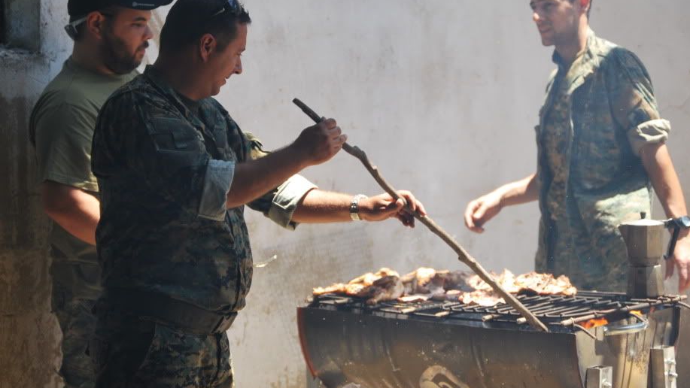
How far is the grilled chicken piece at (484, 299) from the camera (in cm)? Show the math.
Opposite edges: (458, 297), (504, 300)
Physical size ≈ 19.6 cm
Size in the image = sqrt((504 - 458)^2 + (300 - 297)^2) = 46 px
Focal length ≈ 900 px
Depth = focal length * physical size / size in the image = 900 * 19.6 / 46 = 383.5 cm
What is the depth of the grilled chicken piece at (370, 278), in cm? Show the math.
Opposite edges: (352, 288), (399, 274)
Physical size ≈ 22.5 cm
Size in the image = sqrt((399 - 352)^2 + (288 - 274)^2) = 49 px
Depth = focal length * physical size / size in the image = 900 * 22.5 / 49 = 413.3 cm
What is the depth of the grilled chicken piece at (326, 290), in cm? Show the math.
Opposite edges: (312, 291), (344, 288)
Physical size ≈ 15.2 cm
Size in the image = sqrt((344 - 312)^2 + (291 - 288)^2) = 32 px
Depth = focal length * physical size / size in the image = 900 * 15.2 / 32 = 427.5 cm
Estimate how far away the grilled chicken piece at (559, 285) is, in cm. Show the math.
Opposite edges: (535, 273), (577, 291)
Physical size ≈ 19.9 cm
Size in the image = sqrt((577 - 535)^2 + (291 - 273)^2) = 46 px
Depth = focal length * physical size / size in the image = 900 * 19.9 / 46 = 389.3 cm
